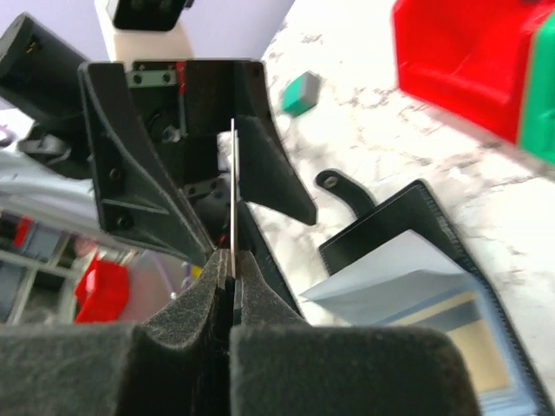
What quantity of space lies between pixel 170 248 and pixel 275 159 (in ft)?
0.310

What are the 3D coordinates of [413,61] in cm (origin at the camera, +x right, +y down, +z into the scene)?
(10.1, -11.0, 29.0)

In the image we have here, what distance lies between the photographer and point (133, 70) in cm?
21.0

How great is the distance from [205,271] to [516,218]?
205 mm

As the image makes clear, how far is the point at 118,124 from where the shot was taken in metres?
0.186

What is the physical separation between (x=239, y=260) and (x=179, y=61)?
0.511 ft

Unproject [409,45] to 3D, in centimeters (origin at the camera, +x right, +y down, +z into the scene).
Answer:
(9.7, -12.0, 28.5)

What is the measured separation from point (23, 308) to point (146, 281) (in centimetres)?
195.5

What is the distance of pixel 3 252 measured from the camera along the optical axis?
7.089 feet

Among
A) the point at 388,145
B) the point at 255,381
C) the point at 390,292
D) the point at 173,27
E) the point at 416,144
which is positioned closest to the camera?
the point at 255,381

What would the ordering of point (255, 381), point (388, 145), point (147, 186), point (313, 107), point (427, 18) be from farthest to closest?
point (313, 107), point (388, 145), point (427, 18), point (147, 186), point (255, 381)

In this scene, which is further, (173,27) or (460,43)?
(460,43)

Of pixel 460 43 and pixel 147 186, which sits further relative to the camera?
pixel 460 43

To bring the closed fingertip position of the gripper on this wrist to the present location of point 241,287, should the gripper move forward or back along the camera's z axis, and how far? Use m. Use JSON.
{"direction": "back", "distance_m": 0.047}

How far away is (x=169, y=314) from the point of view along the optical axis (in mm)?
83

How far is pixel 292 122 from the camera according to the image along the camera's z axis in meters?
0.494

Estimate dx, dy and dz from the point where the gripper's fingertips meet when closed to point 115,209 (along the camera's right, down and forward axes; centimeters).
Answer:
(-7.8, -1.9, 6.5)

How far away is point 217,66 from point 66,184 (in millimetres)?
291

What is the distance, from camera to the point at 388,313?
0.267 m

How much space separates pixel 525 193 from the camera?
0.775 ft

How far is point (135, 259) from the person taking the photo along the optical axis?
832 millimetres

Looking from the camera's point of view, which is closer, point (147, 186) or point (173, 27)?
point (147, 186)

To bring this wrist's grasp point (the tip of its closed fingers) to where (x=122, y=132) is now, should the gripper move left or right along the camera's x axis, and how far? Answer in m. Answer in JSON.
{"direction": "left", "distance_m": 0.063}

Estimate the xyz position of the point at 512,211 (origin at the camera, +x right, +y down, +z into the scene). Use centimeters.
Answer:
(14.3, 0.2, 23.9)

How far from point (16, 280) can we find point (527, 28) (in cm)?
273.3

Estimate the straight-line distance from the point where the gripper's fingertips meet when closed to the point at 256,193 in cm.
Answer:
12.9

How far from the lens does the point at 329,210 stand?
1.230 ft
